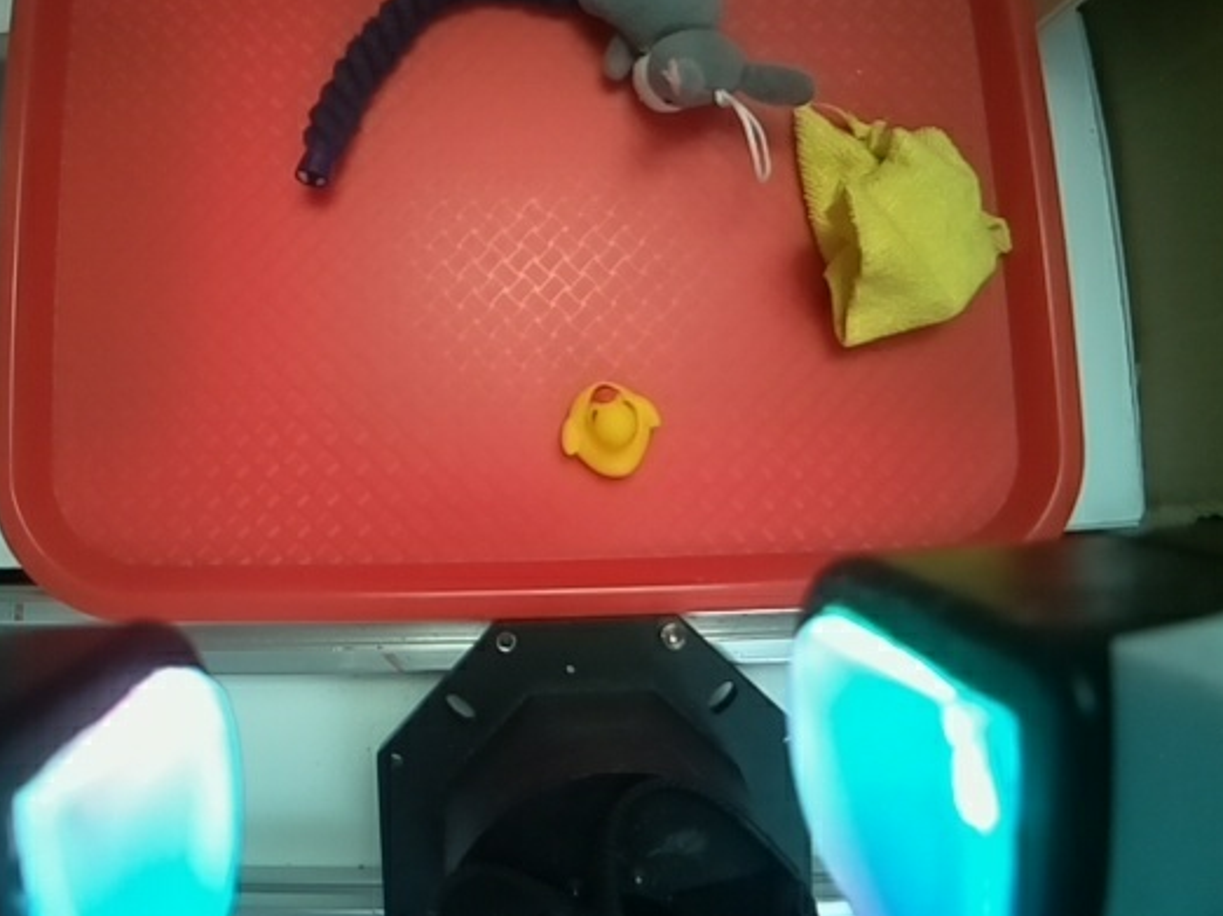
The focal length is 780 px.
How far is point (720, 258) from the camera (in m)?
0.290
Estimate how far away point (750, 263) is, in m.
0.290
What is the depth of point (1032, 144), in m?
0.280
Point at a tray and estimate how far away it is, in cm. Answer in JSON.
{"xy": [282, 462], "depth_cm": 28.2}
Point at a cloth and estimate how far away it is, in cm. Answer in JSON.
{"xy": [893, 226], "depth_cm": 26.9}
